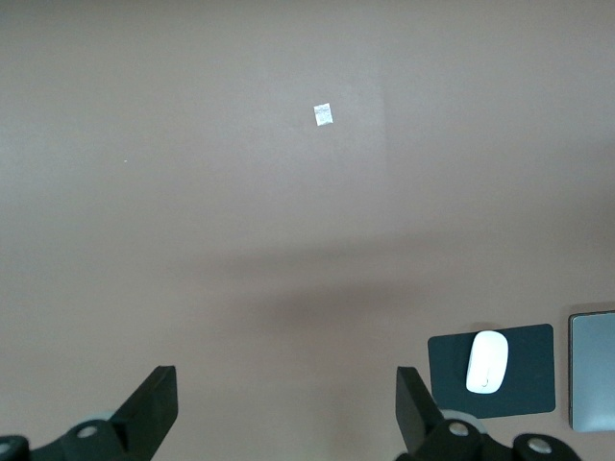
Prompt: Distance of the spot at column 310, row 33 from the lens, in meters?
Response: 0.549 m.

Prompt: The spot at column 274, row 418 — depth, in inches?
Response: About 26.3 in from the camera.

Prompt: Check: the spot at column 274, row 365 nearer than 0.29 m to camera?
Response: no

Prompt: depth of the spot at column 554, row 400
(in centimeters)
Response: The depth is 64.5 cm.

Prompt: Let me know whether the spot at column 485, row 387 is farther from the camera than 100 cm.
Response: no

